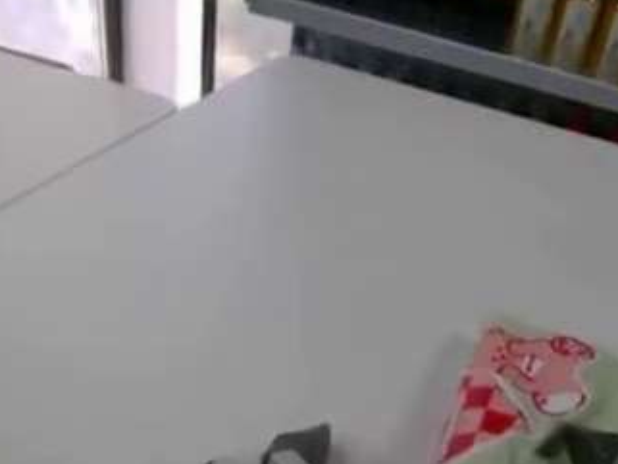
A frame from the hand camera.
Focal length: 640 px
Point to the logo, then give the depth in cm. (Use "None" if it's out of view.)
(x=516, y=384), 25.6 cm
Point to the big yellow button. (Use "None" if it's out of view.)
None
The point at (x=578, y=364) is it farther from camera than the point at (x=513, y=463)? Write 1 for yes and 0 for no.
1
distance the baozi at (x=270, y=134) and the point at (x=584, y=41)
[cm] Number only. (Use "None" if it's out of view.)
None
